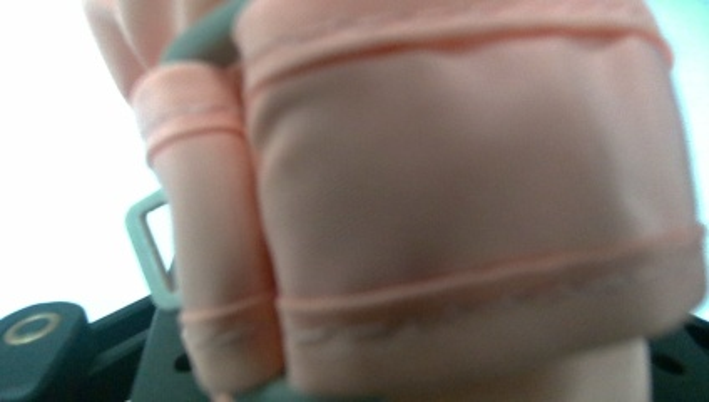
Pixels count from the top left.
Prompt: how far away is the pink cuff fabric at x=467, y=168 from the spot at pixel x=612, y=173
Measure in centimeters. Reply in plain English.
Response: The estimated distance from the pink cuff fabric at x=467, y=168 to the spot at pixel x=612, y=173 is 2.1 centimeters.

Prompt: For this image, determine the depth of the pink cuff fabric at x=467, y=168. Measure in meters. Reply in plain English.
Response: From the viewpoint of this photo, the pink cuff fabric at x=467, y=168 is 0.050 meters away.

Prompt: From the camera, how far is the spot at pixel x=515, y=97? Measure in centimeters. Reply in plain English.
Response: The distance from the camera to the spot at pixel x=515, y=97 is 5.0 centimeters.

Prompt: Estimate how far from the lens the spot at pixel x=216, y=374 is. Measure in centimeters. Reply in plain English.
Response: The estimated depth of the spot at pixel x=216, y=374 from the camera is 5.5 centimeters.

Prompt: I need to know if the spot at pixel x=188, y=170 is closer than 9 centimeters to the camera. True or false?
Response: True.

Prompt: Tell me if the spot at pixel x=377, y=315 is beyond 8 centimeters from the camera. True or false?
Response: False.

